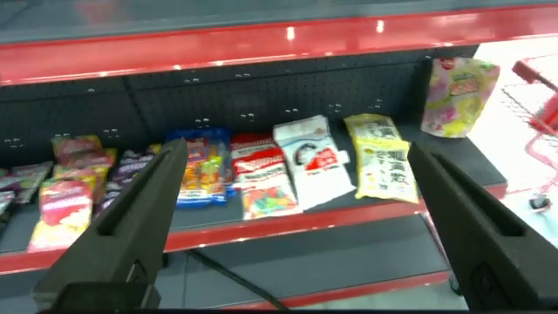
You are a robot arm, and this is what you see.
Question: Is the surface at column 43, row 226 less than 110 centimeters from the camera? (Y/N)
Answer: Y

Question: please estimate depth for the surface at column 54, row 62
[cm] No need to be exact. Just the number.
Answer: 31

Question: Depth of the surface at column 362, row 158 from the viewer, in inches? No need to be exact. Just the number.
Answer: 27

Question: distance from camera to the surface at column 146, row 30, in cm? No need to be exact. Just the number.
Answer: 30

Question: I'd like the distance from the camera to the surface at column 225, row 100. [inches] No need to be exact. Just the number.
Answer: 28

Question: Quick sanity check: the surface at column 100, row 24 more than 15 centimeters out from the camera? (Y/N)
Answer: Y

